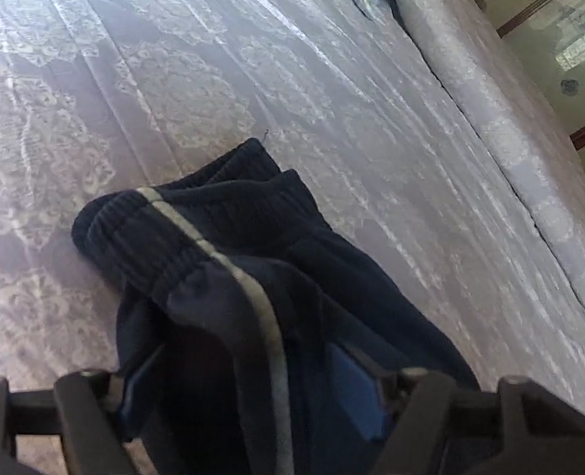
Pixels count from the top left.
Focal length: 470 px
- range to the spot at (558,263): 861 millimetres.
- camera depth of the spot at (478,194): 635 millimetres.
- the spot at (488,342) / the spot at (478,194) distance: 270 millimetres.
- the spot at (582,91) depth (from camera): 1802 millimetres.
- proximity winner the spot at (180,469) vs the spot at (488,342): The spot at (180,469).
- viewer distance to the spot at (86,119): 221 millimetres.
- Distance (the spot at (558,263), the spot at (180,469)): 937 millimetres.
